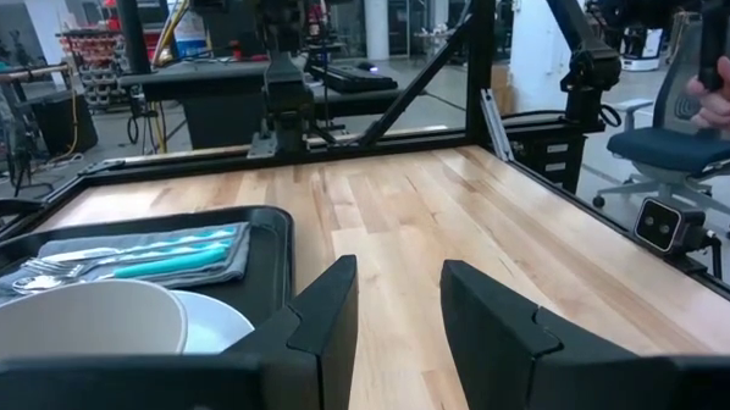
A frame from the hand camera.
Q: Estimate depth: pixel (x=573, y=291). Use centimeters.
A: 36.0
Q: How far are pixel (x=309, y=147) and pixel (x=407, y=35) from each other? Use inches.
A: 154.2
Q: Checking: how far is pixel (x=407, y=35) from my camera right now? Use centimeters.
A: 421.5
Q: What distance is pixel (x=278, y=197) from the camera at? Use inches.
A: 23.3
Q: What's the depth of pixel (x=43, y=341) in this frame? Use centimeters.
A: 26.9
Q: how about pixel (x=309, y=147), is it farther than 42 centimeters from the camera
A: Yes
